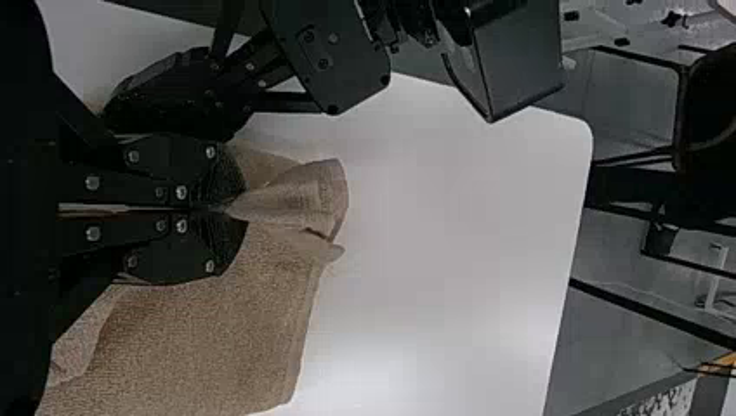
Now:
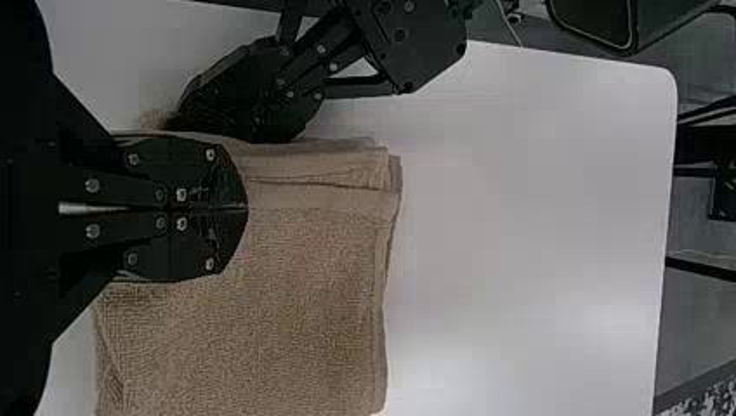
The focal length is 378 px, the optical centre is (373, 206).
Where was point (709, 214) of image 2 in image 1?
[642, 250]
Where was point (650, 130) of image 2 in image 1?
[566, 177]
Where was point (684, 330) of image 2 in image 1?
[607, 355]
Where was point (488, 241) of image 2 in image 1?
[399, 264]
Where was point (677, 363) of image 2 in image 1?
[597, 385]
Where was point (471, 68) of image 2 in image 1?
[398, 102]
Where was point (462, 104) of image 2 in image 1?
[386, 134]
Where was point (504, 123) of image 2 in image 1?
[426, 156]
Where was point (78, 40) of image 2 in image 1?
out of view
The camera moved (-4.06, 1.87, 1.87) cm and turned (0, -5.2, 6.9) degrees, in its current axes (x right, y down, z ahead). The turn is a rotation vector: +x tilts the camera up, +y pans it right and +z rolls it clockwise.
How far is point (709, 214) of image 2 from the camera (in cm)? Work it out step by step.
Match in image 1: (642, 250)
Lens distortion: small
Without the rotation = (642, 250) rotated by (0, 5.2, -6.9) degrees = (701, 216)
Shift in x = 701 - 709 = -8 px, too small to triangulate
Depth: about 218.7 cm
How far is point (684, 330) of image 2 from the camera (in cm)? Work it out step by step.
Match in image 1: (607, 355)
Lens distortion: small
Without the rotation = (607, 355) rotated by (0, 5.2, -6.9) degrees = (675, 332)
Shift in x = 675 - 684 = -9 px, too small to triangulate
Depth: about 226.2 cm
